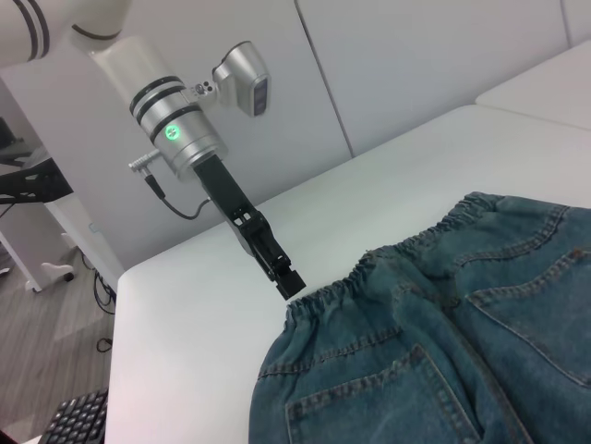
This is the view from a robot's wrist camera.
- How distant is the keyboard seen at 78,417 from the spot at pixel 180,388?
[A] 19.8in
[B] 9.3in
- A
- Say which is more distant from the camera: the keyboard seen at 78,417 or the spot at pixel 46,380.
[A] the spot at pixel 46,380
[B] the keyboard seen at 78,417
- A
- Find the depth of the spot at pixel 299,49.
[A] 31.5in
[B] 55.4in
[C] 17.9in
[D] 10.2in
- A
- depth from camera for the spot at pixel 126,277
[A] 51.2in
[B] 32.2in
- B
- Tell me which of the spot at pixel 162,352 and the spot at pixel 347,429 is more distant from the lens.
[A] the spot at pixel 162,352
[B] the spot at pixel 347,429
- A
